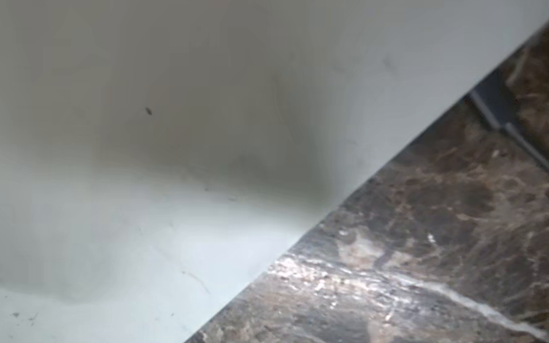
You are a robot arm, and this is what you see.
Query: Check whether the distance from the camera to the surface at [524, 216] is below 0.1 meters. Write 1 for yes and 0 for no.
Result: 0
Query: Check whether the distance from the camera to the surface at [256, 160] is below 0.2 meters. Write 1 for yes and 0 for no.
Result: 1
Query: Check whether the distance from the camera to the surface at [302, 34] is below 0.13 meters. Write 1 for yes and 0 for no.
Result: 1
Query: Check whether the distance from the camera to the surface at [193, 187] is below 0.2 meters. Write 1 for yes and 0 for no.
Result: 1
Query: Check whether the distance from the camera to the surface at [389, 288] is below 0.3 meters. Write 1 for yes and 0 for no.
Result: 1
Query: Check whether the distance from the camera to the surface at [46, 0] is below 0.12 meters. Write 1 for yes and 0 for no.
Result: 1
